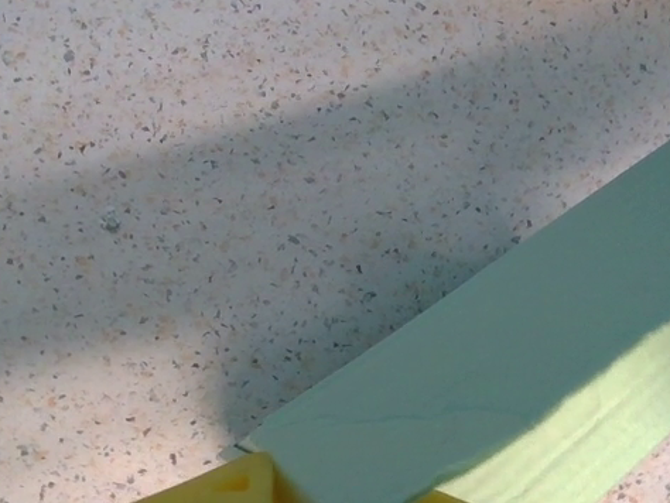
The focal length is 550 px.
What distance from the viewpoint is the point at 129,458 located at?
196 mm

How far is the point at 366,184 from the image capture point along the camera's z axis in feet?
0.774

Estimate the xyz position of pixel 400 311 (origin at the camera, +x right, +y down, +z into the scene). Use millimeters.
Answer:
(27, 25, 229)

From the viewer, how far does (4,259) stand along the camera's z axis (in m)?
0.200

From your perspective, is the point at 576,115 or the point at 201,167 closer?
the point at 201,167

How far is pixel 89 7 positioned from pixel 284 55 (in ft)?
0.272

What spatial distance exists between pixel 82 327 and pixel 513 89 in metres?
0.212

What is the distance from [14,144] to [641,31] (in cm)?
28.8

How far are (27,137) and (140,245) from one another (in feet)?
0.203

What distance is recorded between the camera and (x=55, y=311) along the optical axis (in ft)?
0.658

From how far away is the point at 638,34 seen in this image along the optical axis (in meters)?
0.279

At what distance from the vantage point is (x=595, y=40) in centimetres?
27.3

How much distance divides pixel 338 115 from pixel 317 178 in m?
0.030

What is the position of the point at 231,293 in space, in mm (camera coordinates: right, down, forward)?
(-41, 17, 216)

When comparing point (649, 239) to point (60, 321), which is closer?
point (649, 239)

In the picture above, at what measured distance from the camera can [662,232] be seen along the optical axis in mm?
123

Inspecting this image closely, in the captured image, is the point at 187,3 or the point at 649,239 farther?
the point at 187,3

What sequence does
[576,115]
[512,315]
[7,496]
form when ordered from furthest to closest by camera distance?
[576,115], [7,496], [512,315]

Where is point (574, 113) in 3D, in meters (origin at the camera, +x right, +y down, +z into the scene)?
(0.110, -0.063, 0.263)

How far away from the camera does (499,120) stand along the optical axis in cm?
25.5

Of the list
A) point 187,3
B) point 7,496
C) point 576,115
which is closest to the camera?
point 7,496

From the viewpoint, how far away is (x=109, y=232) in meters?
0.210

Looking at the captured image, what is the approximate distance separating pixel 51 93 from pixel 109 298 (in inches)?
3.40
